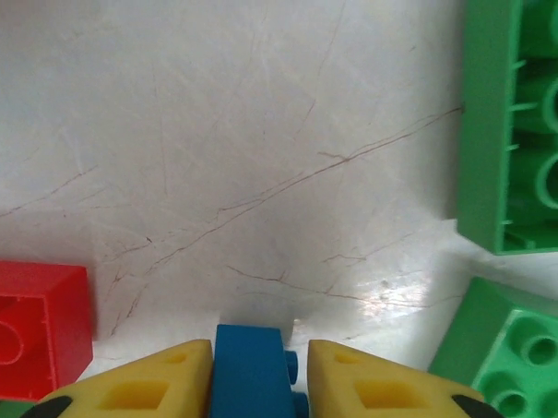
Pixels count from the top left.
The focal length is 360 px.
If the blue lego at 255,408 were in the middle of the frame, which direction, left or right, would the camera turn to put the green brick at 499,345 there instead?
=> right
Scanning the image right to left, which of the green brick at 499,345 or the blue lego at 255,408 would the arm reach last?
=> the blue lego
